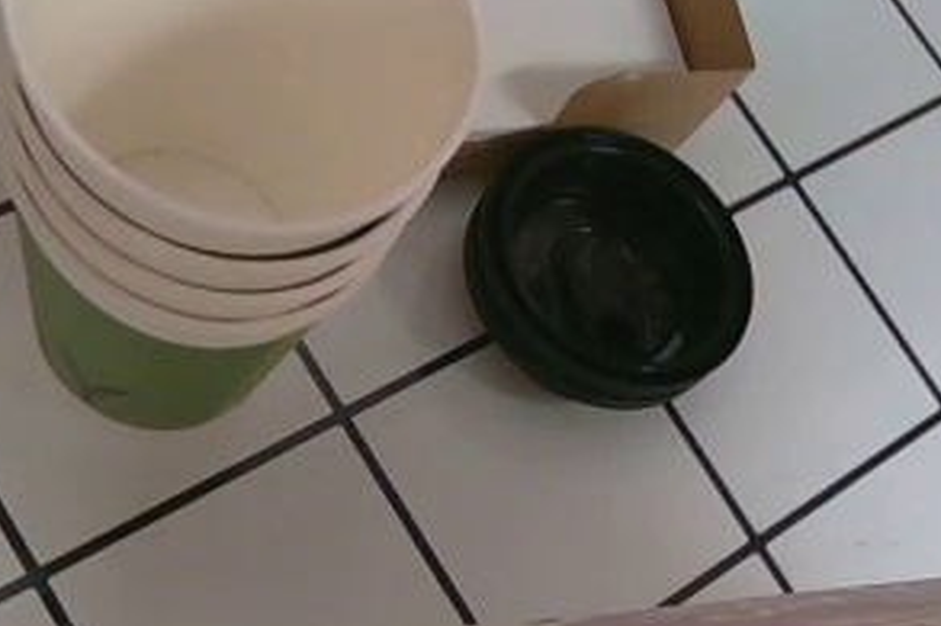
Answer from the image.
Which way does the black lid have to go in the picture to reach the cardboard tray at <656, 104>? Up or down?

up

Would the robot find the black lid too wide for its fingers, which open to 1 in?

yes

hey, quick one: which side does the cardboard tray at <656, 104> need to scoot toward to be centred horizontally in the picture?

left

